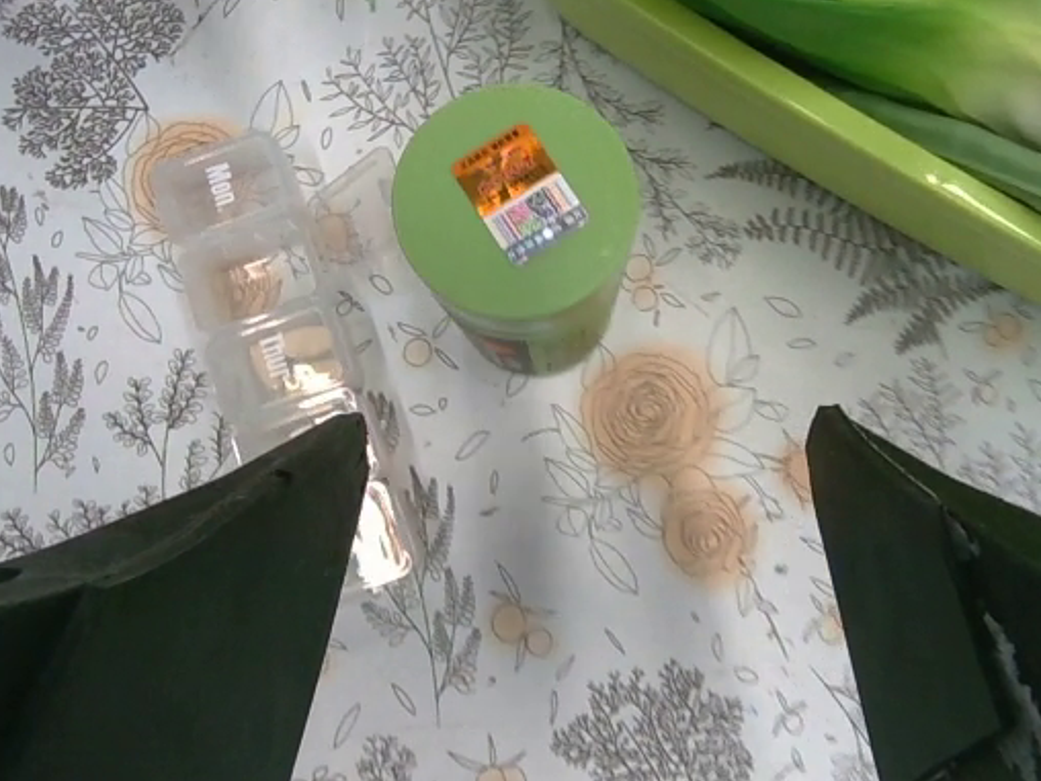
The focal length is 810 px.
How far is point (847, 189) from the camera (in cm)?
24.5
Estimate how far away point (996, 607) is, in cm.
8.1
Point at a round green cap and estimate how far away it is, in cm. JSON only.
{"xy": [451, 244], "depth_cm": 15.8}
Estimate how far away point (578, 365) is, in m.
0.260
